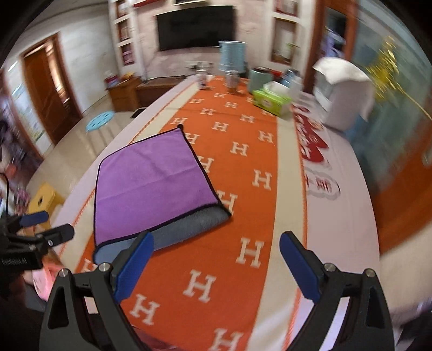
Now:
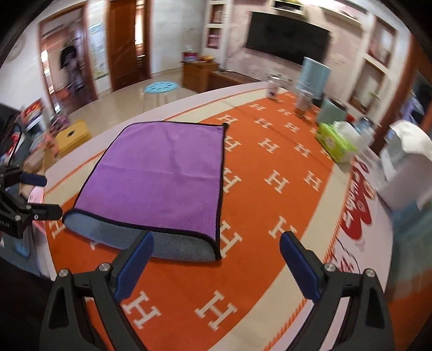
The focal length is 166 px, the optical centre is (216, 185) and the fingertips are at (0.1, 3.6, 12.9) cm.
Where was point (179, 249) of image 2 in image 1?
[201, 222]
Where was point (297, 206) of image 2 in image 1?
[263, 158]
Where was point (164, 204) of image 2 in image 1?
[171, 200]
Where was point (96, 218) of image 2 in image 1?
[120, 240]
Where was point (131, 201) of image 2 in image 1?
[142, 212]
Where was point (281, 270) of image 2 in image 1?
[276, 204]
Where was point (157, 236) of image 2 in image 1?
[180, 222]
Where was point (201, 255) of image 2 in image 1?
[217, 219]
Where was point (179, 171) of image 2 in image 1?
[166, 173]
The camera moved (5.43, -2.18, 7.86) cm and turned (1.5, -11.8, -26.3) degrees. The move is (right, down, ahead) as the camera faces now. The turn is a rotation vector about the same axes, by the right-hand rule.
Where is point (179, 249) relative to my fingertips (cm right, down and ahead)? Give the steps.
Same point in image 1: (201, 222)
Lens distortion: small
With the camera's turn undone = (201, 222) rotated by (-1.5, 11.8, 26.3) degrees = (218, 223)
Disparity in x = 218 − 179 = 39 px
Pixels from centre = 218 − 216 = 2 px
Depth = (focal length × move right − pixels from centre × move ahead) / disparity = (166 × 5.43 − 2 × 7.86) / 39 = (901.38 − 15.72) / 39 = 885.66 / 39 = 22.7 cm
Right of the camera ≈ -5.4 cm
Down from the camera ≈ 9.4 cm
Offset = (right, down, depth) − fingertips = (-5.4, 9.4, 22.7) − (0.1, 3.6, 12.9) = (-5.5, 5.8, 9.8) cm
Between the fingers? no
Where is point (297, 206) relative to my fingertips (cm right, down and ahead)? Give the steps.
Same point in image 1: (263, 158)
Lens distortion: too large to triangulate
Estimated depth ≈ 30.8 cm
Right of the camera ≈ 16.6 cm
Down from the camera ≈ 4.3 cm
Offset = (right, down, depth) − fingertips = (16.6, 4.3, 30.8) − (0.1, 3.6, 12.9) = (16.5, 0.7, 17.9) cm
Between the fingers? no
